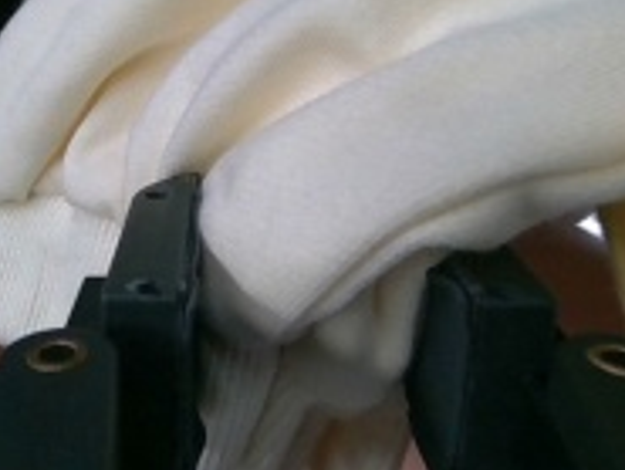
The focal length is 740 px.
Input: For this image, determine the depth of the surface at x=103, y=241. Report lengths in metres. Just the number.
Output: 0.131
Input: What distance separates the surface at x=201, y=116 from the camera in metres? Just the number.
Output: 0.097
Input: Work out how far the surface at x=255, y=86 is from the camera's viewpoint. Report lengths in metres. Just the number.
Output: 0.095
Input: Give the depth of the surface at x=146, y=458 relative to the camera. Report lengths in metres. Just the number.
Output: 0.075
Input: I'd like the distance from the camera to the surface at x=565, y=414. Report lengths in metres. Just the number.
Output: 0.069
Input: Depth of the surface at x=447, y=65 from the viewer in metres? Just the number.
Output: 0.082
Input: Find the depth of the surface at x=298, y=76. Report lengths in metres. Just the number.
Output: 0.094
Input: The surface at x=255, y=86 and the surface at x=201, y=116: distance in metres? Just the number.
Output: 0.009
